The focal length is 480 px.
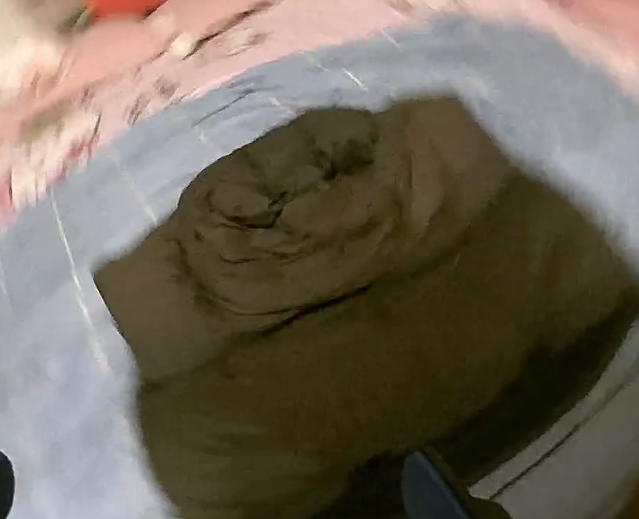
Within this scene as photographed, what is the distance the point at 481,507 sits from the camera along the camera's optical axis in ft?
0.279

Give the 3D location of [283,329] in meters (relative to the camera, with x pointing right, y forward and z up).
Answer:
(-0.039, 0.515, -0.076)

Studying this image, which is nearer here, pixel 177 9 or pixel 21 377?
pixel 21 377

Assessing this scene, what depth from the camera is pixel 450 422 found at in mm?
420

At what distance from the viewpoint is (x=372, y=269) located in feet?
1.724

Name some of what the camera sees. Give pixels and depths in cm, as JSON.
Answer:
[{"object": "blue checked blanket", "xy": [68, 443], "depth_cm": 49.6}]

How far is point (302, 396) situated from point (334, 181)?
0.254 m

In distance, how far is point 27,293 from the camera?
0.686 metres

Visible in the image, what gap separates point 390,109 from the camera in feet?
2.392

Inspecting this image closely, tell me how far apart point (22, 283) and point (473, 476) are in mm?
752

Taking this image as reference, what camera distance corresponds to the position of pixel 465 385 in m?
0.436

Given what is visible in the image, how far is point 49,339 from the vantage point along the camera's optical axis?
609 millimetres

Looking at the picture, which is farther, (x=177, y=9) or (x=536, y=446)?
(x=177, y=9)

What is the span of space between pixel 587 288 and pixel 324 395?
0.306m

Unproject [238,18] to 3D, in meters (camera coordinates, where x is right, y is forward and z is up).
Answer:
(-0.188, 1.189, 0.673)

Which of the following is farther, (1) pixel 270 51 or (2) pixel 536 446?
(1) pixel 270 51

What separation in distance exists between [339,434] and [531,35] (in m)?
0.903

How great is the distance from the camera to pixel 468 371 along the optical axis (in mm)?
443
